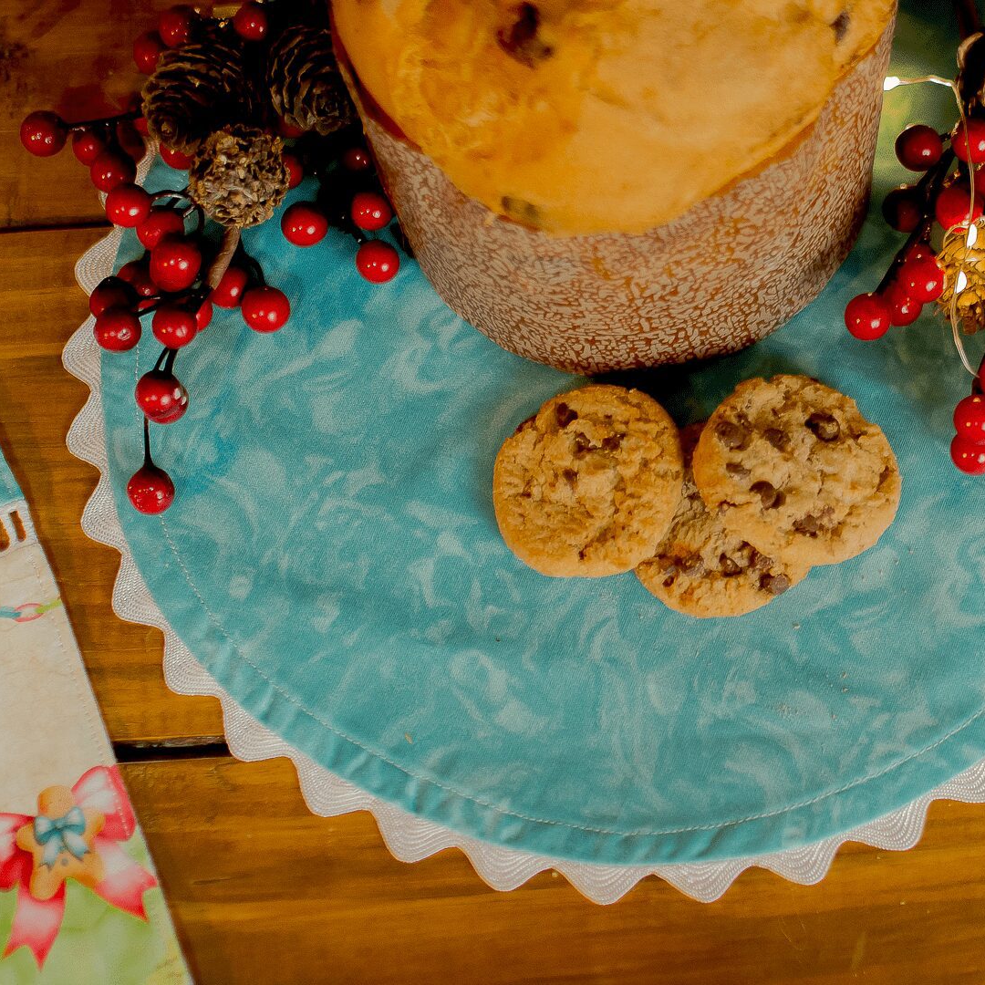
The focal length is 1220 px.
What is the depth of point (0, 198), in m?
0.406
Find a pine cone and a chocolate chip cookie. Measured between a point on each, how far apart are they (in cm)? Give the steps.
Pine cone: pixel (199, 91), depth ≈ 34.5 cm
Chocolate chip cookie: pixel (798, 470), depth ≈ 34.9 cm
Offset across the image ≈ 20.1 cm
Depth offset = 34.9 − 34.5 = 0.4 cm
Straight-line distance = √(offset across the image² + depth offset²) = √(20.1² + 0.4²) = 20.1 cm
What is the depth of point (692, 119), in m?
0.249
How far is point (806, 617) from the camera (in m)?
0.370
